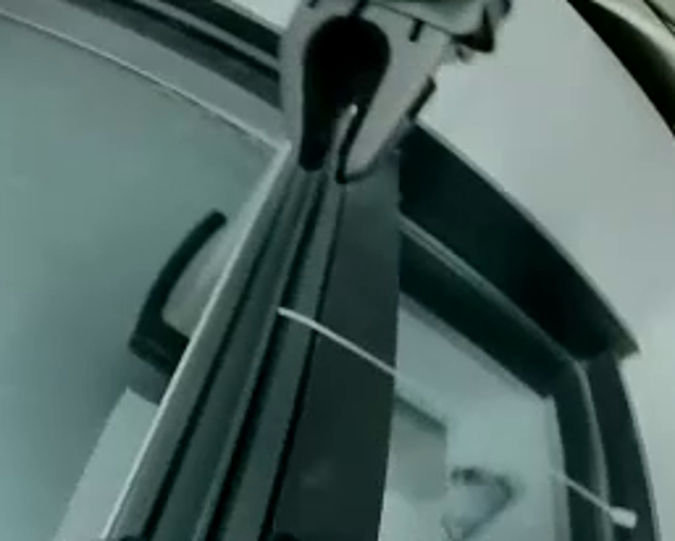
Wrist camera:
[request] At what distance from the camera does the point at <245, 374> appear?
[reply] The depth is 0.189 m.
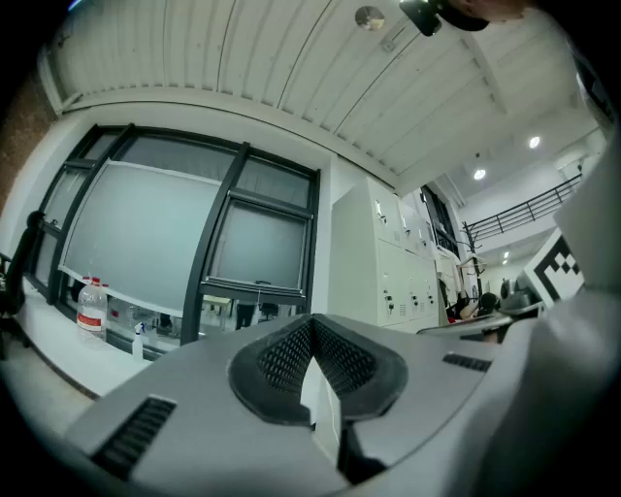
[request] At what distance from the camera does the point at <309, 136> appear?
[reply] The depth is 1.404 m.
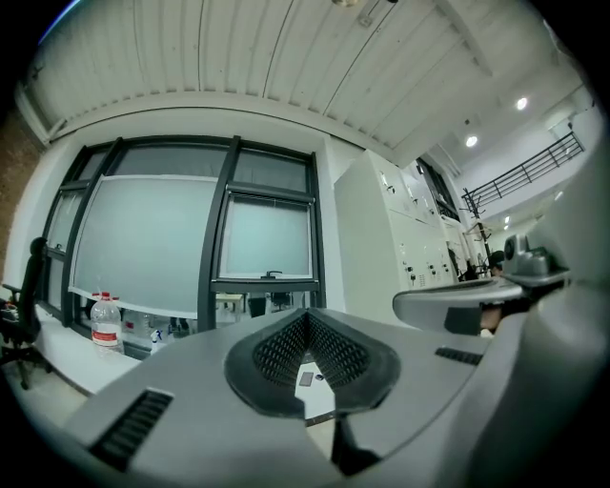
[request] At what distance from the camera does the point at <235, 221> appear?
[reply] The depth is 1.155 m.
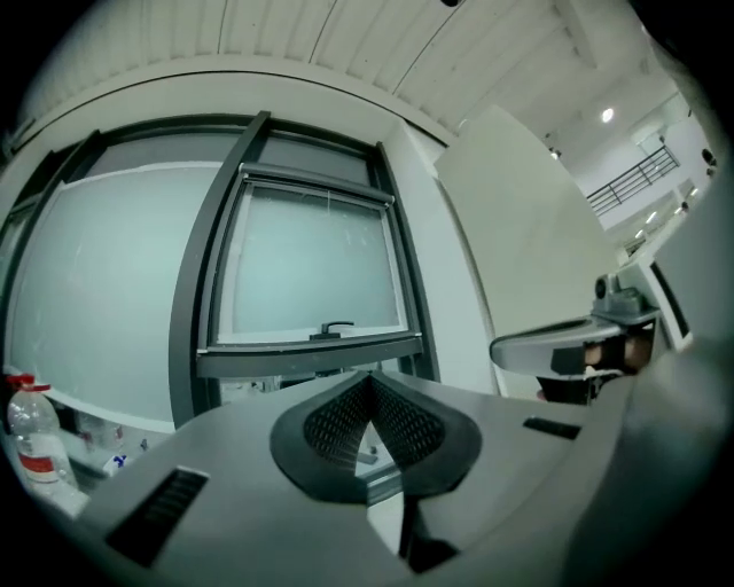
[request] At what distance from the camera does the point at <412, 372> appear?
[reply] The depth is 0.790 m.
